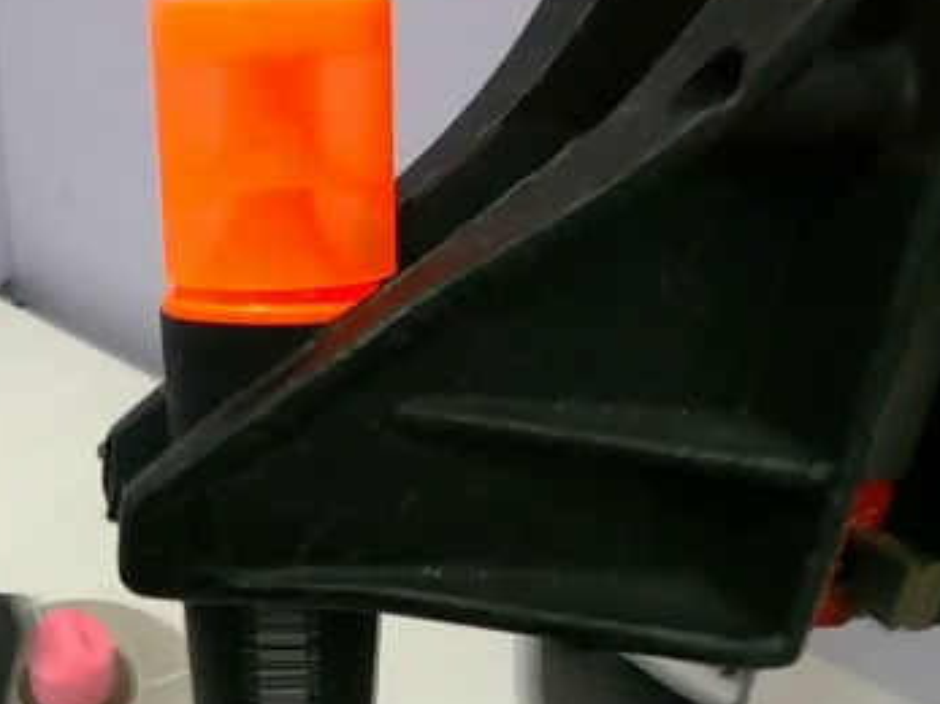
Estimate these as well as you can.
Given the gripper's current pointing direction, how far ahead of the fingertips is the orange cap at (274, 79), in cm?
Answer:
2.2 cm
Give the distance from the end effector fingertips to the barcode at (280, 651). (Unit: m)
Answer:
0.017 m
